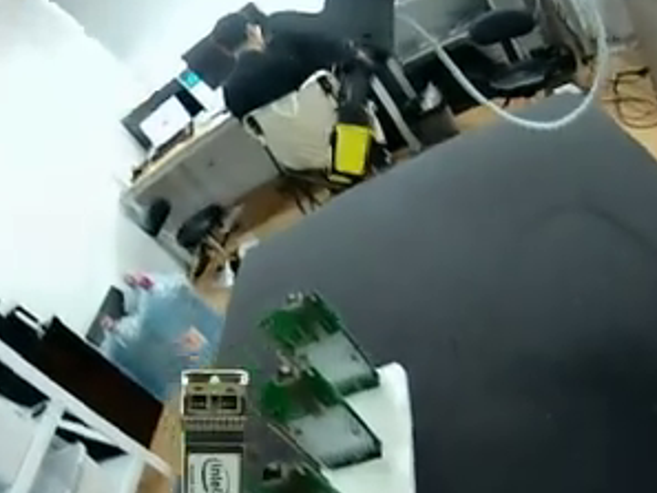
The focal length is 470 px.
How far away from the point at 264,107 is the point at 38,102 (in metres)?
1.716

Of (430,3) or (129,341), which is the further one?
(430,3)

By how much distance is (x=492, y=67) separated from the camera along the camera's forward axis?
8.105 ft

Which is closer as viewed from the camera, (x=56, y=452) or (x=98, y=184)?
(x=56, y=452)

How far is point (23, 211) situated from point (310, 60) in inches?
94.34

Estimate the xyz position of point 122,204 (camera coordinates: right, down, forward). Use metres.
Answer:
(-1.317, -0.320, 2.848)

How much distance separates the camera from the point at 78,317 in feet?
7.245

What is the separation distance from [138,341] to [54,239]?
33.90 inches

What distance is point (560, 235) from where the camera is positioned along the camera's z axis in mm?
471

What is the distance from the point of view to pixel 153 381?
2.051 metres

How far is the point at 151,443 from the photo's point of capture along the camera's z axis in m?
1.857

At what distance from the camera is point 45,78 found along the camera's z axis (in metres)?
2.697

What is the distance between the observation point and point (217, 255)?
2984 millimetres

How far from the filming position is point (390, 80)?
2.485m

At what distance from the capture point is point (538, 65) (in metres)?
1.826

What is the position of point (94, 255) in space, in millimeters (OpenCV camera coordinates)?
(-1353, 8, 2484)

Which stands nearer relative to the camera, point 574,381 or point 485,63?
point 574,381

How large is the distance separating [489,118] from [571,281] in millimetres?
2206

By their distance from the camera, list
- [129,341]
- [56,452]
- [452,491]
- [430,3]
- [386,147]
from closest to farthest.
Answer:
1. [452,491]
2. [56,452]
3. [129,341]
4. [386,147]
5. [430,3]

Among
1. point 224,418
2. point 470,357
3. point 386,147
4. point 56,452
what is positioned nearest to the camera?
point 224,418

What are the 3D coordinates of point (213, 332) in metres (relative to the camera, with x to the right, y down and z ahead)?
(-0.553, 0.413, 2.164)

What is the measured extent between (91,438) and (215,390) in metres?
1.840

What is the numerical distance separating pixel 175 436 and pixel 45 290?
1.067m
